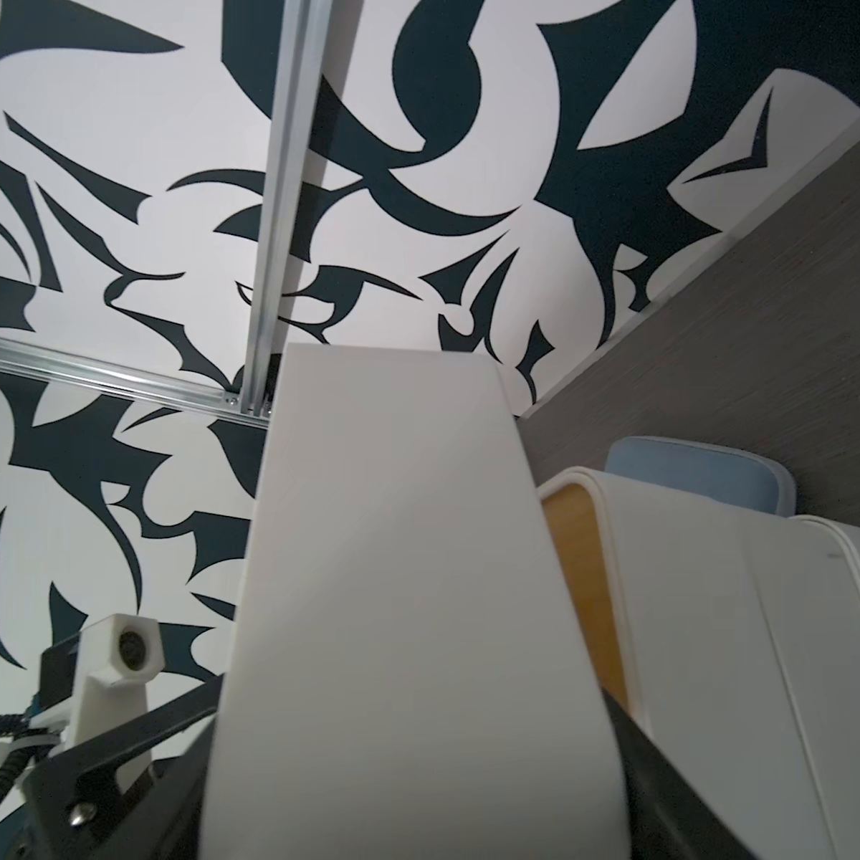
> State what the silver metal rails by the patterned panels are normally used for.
building a frame
> Would a 50 centimetres advance of the TCP along its approach vector fall short of the blue-grey soft pouch seen at (695, 470)? (yes/no)
no
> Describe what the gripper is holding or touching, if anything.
The gripper is holding a plain white box-like object.
> Left or right of the gripper: the blue-grey soft pouch seen at (695, 470)?
right
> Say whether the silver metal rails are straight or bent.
straight
